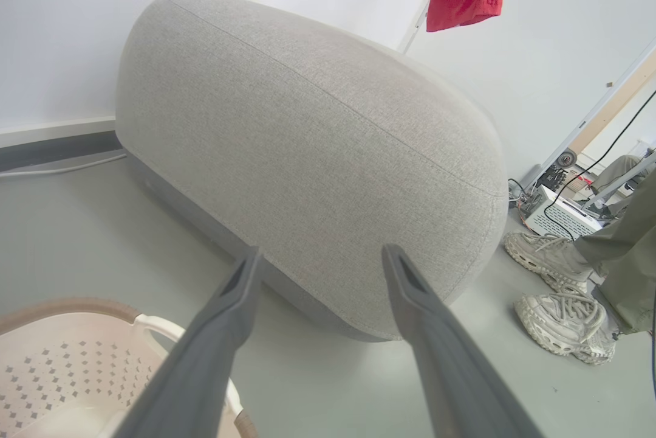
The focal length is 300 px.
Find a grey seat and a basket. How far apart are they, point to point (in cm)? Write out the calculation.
Grey seat: pixel (315, 152), depth ≈ 31.1 cm
Basket: pixel (29, 310), depth ≈ 20.3 cm
Gap in the image plane ≈ 24.9 cm
Depth gap = 31.1 - 20.3 = 10.8 cm
Straight-line distance = sqrt(gap in the image plane^2 + depth gap^2) = sqrt(24.9^2 + 10.8^2) = 27.1 cm
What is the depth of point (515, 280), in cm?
91.7
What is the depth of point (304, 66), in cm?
32.0
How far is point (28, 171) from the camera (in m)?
0.455
